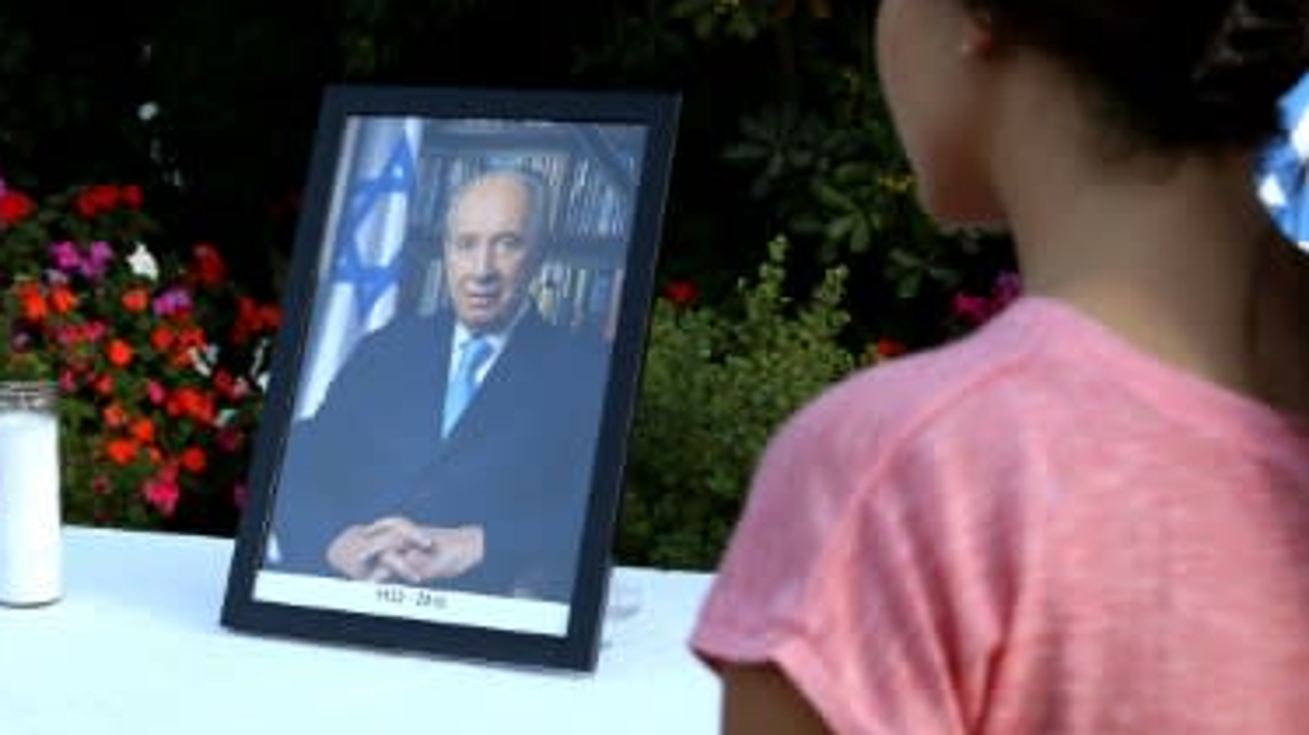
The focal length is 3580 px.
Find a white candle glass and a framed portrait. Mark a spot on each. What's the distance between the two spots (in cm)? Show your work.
White candle glass: at (22, 495), depth: about 303.6 cm
Framed portrait: at (460, 376), depth: about 293.9 cm
Offset across the image: about 38.3 cm
Depth offset = 303.6 - 293.9 = 9.7 cm
Total distance = sqrt(offset across the image^2 + depth offset^2) = sqrt(38.3^2 + 9.7^2) = 39.5 cm
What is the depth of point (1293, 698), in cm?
178.6
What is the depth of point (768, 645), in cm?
176.4
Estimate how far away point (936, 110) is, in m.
1.877
